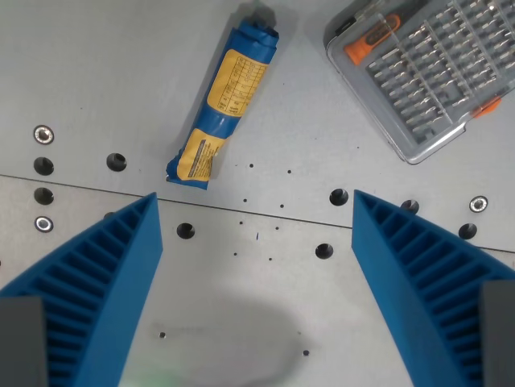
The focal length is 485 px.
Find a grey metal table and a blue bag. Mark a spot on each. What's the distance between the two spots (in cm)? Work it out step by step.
Grey metal table: pixel (97, 73), depth ≈ 41.4 cm
Blue bag: pixel (225, 101), depth ≈ 39.2 cm
Difference in the image plane ≈ 11.3 cm
Depth difference = 41.4 - 39.2 = 2.2 cm
Distance = √(difference in the image plane² + depth difference²) = √(11.3² + 2.2²) = 11.5 cm
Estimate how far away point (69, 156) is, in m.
0.446
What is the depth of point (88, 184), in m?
0.459
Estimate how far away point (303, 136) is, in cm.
44.3
